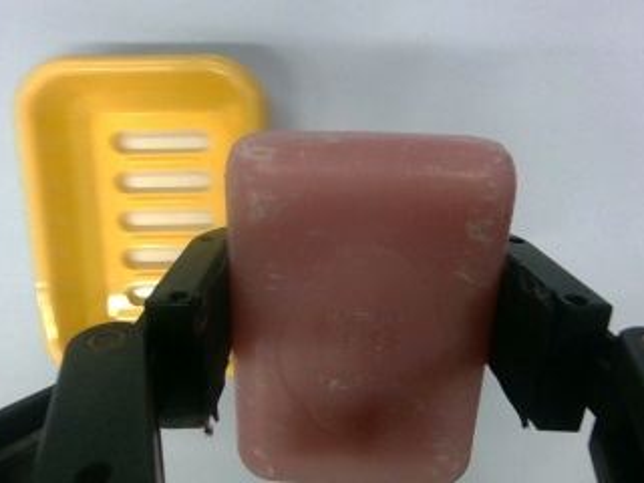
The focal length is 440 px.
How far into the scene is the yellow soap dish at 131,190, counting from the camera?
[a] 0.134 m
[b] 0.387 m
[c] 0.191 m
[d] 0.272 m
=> c
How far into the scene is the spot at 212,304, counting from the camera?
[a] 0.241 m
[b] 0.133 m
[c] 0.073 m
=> c
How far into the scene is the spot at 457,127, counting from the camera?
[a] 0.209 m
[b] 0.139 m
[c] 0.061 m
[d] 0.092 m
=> a
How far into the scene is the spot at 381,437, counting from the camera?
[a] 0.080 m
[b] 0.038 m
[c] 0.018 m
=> a
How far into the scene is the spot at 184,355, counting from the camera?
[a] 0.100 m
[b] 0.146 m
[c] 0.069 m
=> c
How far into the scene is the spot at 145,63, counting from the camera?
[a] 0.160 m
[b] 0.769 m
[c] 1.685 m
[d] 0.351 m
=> a
